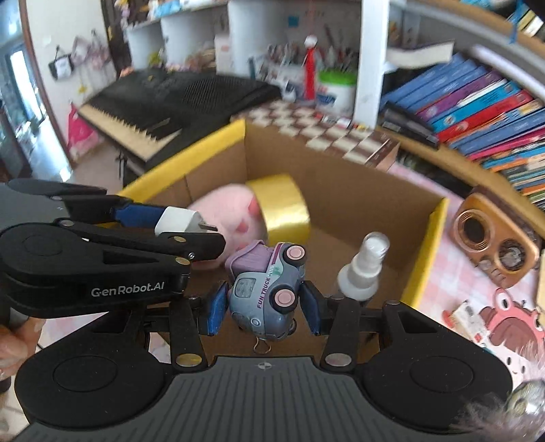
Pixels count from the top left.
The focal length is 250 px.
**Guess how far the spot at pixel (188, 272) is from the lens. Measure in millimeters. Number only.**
108

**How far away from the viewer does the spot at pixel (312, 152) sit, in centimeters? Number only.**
25.0

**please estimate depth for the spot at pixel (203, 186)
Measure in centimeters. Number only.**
28.0

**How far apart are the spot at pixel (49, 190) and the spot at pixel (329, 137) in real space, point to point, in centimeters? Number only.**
38.5

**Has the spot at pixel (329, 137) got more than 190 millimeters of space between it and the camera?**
yes

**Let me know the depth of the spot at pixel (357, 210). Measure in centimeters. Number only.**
25.6

